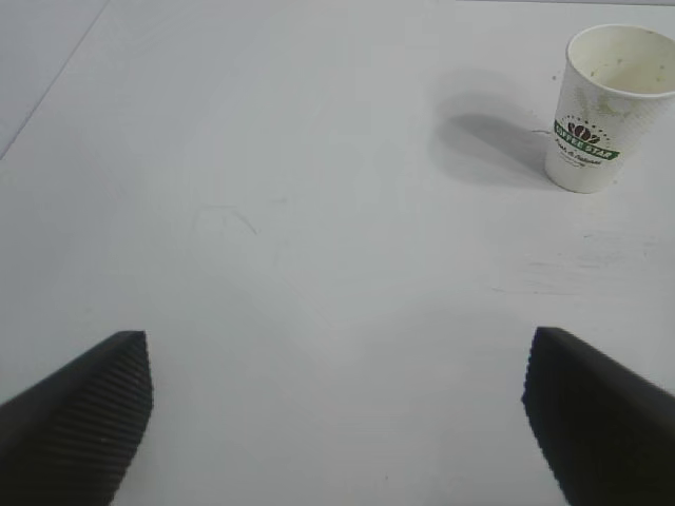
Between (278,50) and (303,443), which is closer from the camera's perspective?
(303,443)

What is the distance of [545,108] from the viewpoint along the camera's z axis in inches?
21.26

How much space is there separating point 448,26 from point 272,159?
0.902ft

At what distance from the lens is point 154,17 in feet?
2.126

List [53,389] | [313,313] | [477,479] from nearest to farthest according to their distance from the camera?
[53,389] → [477,479] → [313,313]

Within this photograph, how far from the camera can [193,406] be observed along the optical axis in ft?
1.220

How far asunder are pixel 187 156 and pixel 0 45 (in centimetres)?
21.3

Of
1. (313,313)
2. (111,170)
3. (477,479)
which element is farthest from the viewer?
(111,170)

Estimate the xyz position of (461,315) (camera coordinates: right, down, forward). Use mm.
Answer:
(88, 57, 407)

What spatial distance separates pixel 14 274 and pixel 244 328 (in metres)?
0.196

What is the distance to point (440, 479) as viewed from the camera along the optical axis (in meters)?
0.340

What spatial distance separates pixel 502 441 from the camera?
1.158ft

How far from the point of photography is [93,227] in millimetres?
465

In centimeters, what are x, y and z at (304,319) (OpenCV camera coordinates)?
(-3.0, 6.1, 40.8)

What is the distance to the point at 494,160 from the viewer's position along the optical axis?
0.501 m

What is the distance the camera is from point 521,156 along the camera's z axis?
50.2 centimetres

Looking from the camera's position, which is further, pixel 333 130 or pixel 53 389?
pixel 333 130

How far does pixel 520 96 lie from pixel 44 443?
54.7 cm

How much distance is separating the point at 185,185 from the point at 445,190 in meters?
0.233

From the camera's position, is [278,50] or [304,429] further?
[278,50]

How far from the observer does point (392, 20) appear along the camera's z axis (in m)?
0.632

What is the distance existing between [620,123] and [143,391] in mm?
394

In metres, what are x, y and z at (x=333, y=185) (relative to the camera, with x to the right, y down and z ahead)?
(-0.009, -0.048, 0.487)
